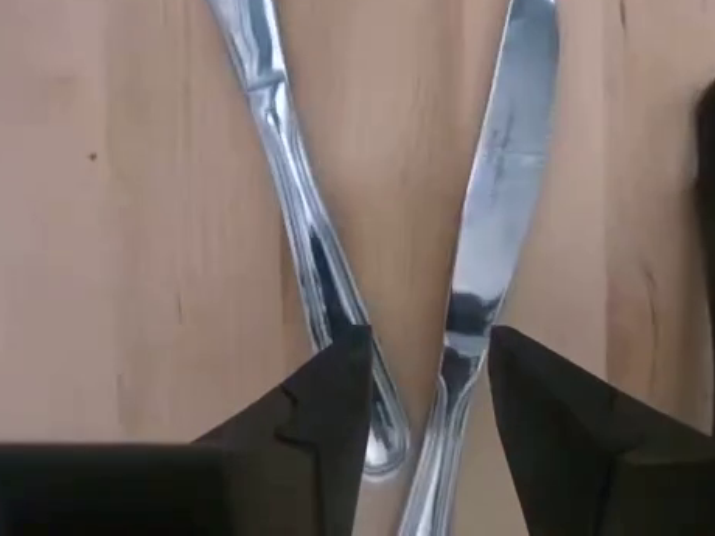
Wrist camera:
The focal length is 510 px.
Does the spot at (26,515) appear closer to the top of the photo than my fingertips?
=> Nope.
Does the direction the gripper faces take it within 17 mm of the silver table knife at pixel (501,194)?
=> nope
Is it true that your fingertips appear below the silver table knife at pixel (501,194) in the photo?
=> Yep.
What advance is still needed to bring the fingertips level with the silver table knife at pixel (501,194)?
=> 3.8 cm ahead.
